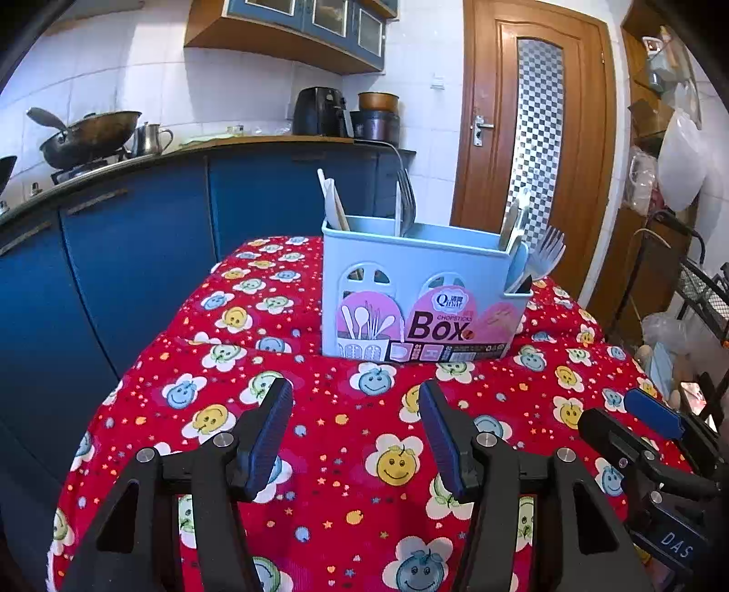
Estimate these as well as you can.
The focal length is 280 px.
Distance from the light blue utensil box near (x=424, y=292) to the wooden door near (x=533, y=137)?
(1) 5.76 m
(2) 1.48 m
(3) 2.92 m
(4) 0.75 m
2
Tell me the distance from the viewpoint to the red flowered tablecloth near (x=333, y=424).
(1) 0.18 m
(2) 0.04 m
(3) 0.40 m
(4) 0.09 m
1
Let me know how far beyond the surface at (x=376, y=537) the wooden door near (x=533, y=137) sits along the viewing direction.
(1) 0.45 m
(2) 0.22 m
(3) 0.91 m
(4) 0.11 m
3
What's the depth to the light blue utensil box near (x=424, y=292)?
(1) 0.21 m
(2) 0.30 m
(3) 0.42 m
1
